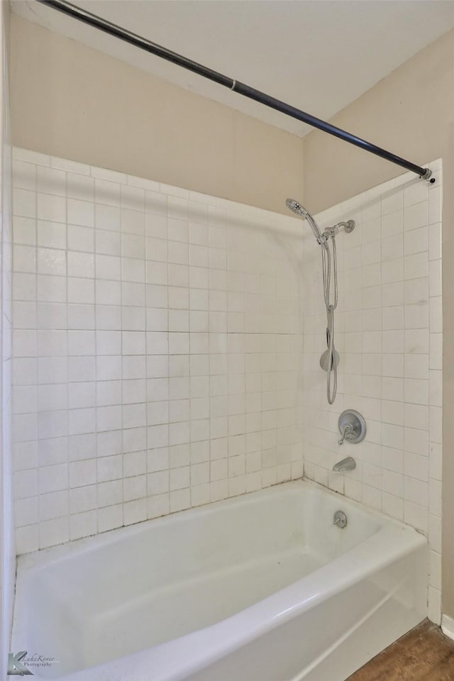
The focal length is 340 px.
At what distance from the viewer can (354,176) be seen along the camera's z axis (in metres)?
1.80

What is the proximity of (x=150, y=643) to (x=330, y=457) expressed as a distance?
117cm

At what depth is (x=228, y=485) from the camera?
1.81m

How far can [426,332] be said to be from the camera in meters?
1.46

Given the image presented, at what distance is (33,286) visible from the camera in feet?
4.43

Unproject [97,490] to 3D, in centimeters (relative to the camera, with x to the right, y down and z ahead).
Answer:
(-56, 65, 148)

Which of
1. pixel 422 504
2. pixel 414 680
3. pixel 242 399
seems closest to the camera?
pixel 414 680

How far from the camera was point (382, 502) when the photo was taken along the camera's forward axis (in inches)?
63.8

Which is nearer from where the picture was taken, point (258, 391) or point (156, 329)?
point (156, 329)

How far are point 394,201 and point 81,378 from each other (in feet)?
5.27

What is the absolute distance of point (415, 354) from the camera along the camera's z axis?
4.91ft

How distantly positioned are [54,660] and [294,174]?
2.42 metres

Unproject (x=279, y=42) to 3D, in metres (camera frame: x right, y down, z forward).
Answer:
(0.22, -1.27, 1.46)

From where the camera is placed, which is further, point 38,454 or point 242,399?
point 242,399

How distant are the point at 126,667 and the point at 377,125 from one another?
226 centimetres

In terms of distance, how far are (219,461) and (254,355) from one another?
59cm

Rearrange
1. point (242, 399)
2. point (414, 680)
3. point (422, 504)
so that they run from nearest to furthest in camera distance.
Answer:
1. point (414, 680)
2. point (422, 504)
3. point (242, 399)

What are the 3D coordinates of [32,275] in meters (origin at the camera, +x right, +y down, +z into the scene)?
(-0.76, -0.25, 1.35)

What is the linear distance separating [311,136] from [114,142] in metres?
1.18

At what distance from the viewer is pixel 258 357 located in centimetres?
191

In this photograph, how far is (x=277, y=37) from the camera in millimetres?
1438

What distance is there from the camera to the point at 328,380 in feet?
5.82

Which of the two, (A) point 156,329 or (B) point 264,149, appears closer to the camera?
(A) point 156,329
